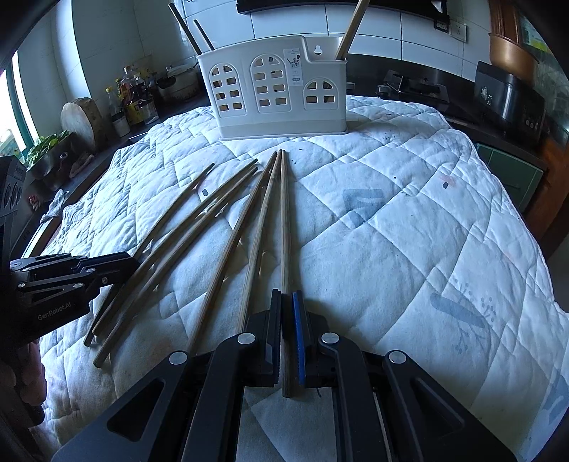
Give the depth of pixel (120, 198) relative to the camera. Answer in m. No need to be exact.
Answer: Approx. 0.25 m.
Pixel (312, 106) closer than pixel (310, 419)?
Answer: No.
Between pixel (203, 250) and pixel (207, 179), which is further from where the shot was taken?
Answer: Pixel (207, 179).
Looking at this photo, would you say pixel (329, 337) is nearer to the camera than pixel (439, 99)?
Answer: Yes.
